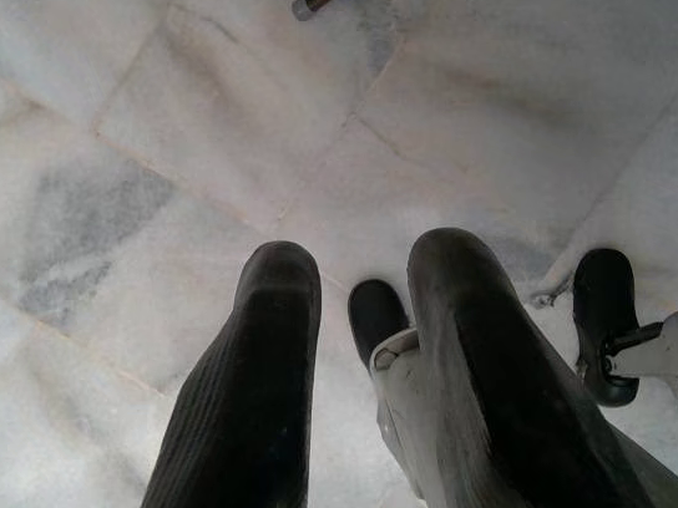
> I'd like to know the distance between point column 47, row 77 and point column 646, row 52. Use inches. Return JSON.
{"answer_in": 31.3}
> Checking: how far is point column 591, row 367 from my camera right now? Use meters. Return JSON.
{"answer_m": 0.614}
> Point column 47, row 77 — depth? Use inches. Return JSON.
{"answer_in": 26.2}
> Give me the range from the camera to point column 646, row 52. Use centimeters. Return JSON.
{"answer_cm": 65.4}
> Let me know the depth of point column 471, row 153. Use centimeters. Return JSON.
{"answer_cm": 65.5}
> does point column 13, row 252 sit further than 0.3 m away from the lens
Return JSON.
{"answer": true}
